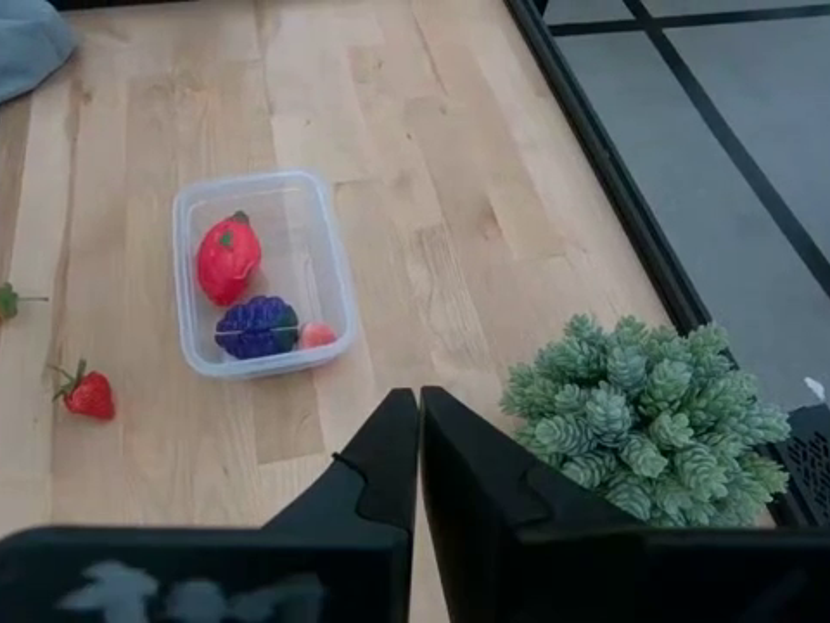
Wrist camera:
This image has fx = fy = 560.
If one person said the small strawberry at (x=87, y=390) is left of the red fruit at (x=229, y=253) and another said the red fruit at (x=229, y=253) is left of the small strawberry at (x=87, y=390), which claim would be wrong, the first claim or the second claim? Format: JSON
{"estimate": "the second claim"}
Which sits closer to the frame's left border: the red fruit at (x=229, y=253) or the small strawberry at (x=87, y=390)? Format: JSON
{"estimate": "the small strawberry"}
